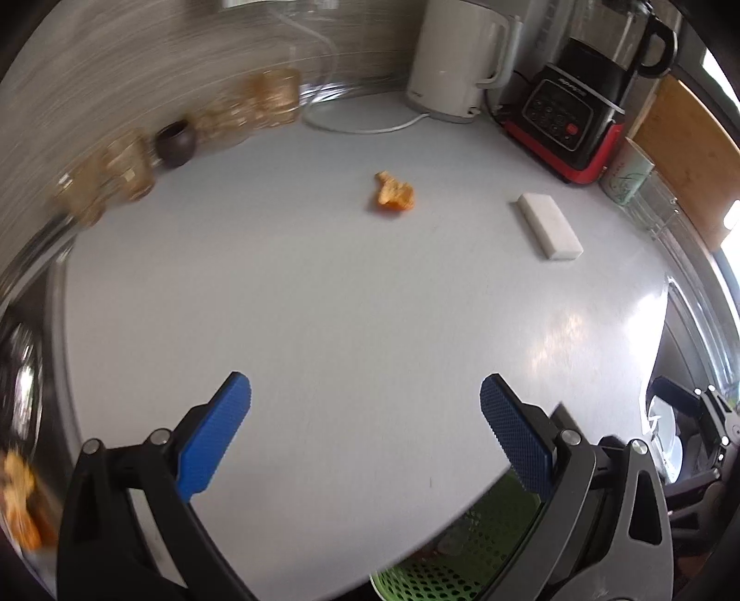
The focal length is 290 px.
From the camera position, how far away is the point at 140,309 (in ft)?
0.72

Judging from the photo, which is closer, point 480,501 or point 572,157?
point 480,501

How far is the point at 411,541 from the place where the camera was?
151 millimetres

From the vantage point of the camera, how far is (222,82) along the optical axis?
1.003ft

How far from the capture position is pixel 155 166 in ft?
1.02

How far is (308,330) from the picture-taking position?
22.7 centimetres

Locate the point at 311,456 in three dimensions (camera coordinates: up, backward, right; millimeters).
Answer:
(-112, -180, -38)

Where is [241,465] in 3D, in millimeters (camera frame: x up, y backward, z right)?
(-121, -170, -91)

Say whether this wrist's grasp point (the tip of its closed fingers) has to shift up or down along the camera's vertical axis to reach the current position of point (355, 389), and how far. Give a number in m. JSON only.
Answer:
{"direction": "down", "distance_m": 0.031}

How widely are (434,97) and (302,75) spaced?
0.785 ft

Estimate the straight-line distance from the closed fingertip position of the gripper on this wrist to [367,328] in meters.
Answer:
0.10

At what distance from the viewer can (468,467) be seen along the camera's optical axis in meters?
0.18

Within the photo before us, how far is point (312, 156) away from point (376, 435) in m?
0.33

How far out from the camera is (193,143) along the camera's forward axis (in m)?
0.32

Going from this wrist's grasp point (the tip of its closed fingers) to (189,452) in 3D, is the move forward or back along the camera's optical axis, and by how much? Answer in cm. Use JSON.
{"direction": "back", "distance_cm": 6.9}

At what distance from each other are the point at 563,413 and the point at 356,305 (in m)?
0.22

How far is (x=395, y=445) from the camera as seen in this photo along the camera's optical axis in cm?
18.9

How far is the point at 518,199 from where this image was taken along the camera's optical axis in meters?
0.33

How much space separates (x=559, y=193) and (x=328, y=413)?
0.47 meters

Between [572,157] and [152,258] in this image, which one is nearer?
[152,258]

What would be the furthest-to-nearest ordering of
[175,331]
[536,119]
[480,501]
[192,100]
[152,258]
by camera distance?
[536,119] > [192,100] > [152,258] > [175,331] > [480,501]

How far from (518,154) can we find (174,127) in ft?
1.89

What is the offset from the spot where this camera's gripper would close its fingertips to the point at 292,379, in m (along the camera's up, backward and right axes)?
(-0.025, -0.076, -0.055)

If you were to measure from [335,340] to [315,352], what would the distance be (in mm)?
18

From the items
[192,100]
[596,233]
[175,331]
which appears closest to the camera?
[175,331]

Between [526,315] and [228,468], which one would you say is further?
[526,315]

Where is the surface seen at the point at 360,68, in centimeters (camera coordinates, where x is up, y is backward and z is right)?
(45.8, -42.3, -0.8)
